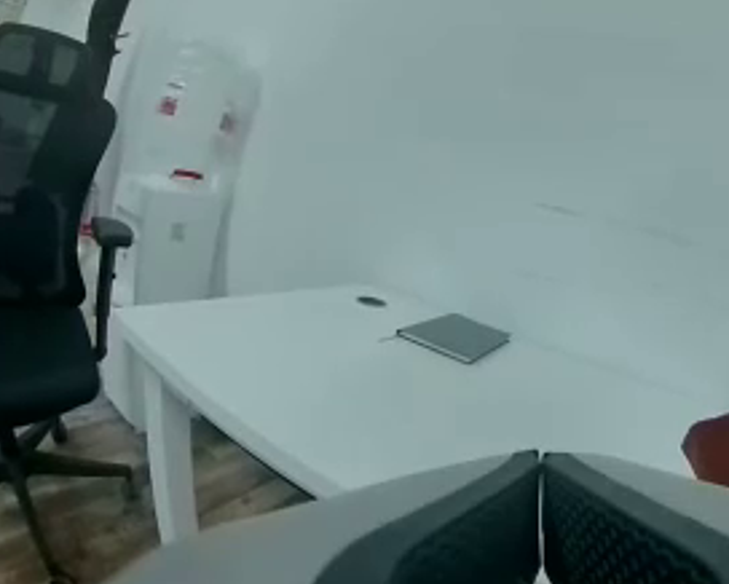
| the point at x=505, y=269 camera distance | 88cm |
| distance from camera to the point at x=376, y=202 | 110cm |
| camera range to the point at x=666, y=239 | 65cm |
